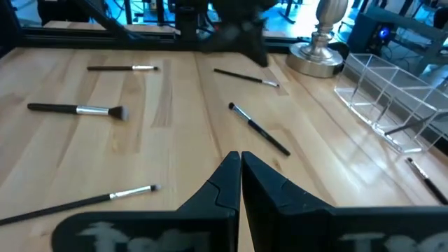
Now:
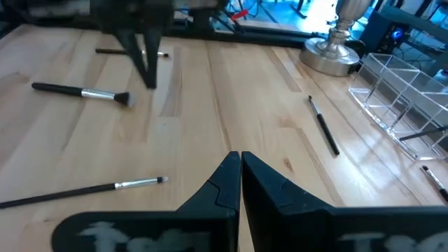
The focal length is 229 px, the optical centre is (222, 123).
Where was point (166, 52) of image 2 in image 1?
[155, 66]
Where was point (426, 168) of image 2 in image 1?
[411, 160]
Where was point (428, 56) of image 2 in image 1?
[415, 52]
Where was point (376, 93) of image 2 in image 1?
[360, 91]
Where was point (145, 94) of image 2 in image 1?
[137, 107]
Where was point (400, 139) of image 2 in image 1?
[385, 134]
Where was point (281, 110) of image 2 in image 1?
[269, 113]
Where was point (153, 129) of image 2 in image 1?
[145, 140]
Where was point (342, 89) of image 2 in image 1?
[328, 90]
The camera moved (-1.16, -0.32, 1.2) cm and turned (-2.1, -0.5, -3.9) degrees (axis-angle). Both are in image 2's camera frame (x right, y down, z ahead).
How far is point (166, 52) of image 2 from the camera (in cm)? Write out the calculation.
Same point in image 1: (155, 66)
Lens distortion: small
Corrected for the turn = (155, 66) rotated by (2.1, 0.5, 3.9) degrees = (161, 53)
Parallax in x = 161 - 166 = -5 px, too small to triangulate
Estimated depth ≈ 46.0 cm
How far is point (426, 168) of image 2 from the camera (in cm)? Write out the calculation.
Same point in image 1: (411, 160)
Lens distortion: small
Corrected for the turn = (411, 160) rotated by (2.1, 0.5, 3.9) degrees = (410, 164)
Parallax in x = 410 - 426 = -16 px
Pixels from centre = 410 - 222 = 188 px
Depth = (focal length × move right - pixels from centre × move ahead) / parallax = (229 × (-1.16) - 188 × 1.2) / (-16) = (-265.64 - 225.6) / (-16) = -491.24 / (-16) = 30.7 cm
